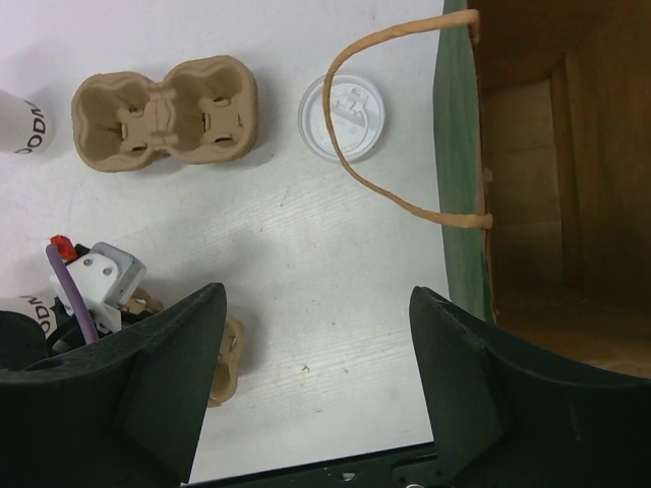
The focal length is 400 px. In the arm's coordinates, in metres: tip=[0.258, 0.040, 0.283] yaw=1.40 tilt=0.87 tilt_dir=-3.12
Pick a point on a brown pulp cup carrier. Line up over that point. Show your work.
Brown pulp cup carrier: at (197, 117)
Going straight down, the gripper lands at: (380, 254)
Error right in the image ≈ -0.198 m
Error up in the image ≈ 0.150 m
Image right, in the arm's axes = (cos(yaw), sin(yaw)) = (cos(1.40), sin(1.40)) = (0.170, 0.985)
Image up, in the arm's axes = (-sin(yaw), cos(yaw)) = (-0.985, 0.170)
Move = error right × image right + error up × image up = -0.198 × (0.170, 0.985) + 0.150 × (-0.985, 0.170) = (-0.181, -0.170) m
Goal = tip + move = (0.258, 0.040) + (-0.181, -0.170) = (0.077, -0.130) m
Length of the move = √((-0.181)² + (-0.170)²) = 0.248 m
Lined up before moving (within 0.02 m)? 0.248 ≥ 0.02, so no
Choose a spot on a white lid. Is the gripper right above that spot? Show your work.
White lid: at (356, 99)
Going straight down, the gripper lands at: (380, 254)
Error right in the image ≈ -0.024 m
Error up in the image ≈ 0.163 m
Image right, in the arm's axes = (cos(yaw), sin(yaw)) = (cos(1.40), sin(1.40)) = (0.170, 0.985)
Image up, in the arm's axes = (-sin(yaw), cos(yaw)) = (-0.985, 0.170)
Move = error right × image right + error up × image up = -0.024 × (0.170, 0.985) + 0.163 × (-0.985, 0.170) = (-0.165, 0.004) m
Goal = tip + move = (0.258, 0.040) + (-0.165, 0.004) = (0.093, 0.044) m
Length of the move = √((-0.165)² + 0.004²) = 0.165 m
Lined up (within 0.02 m)? 0.165 ≥ 0.02, so no
